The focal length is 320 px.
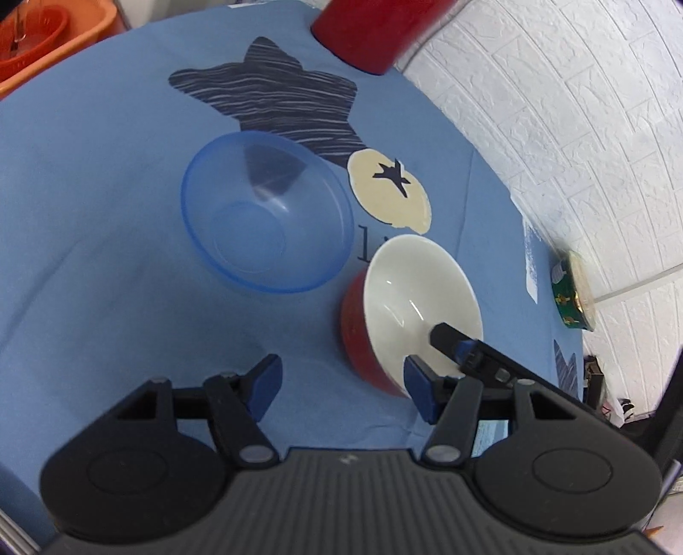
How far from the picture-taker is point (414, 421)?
22.8 cm

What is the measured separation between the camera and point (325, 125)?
0.925ft

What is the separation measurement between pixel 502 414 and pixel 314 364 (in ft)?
0.433

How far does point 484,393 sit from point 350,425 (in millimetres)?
129

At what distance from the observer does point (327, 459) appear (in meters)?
0.058

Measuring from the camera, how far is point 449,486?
0.049 m

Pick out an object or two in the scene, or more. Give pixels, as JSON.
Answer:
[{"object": "see-through blue plastic bowl", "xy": [267, 214]}]

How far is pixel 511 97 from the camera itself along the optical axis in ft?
1.343

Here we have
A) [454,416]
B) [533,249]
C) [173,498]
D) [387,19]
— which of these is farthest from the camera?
[533,249]

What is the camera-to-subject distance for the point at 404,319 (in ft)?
0.753

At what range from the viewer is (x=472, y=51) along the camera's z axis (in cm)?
37.8

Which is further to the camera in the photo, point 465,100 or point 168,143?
point 465,100

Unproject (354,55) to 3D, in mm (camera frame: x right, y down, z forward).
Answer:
(2, -308, 349)

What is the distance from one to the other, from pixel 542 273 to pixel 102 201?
2.016ft

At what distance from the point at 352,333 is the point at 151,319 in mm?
114

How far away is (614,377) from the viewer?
0.778m

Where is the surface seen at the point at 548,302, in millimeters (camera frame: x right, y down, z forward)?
(344, 32, 484)

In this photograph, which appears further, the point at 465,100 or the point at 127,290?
the point at 465,100
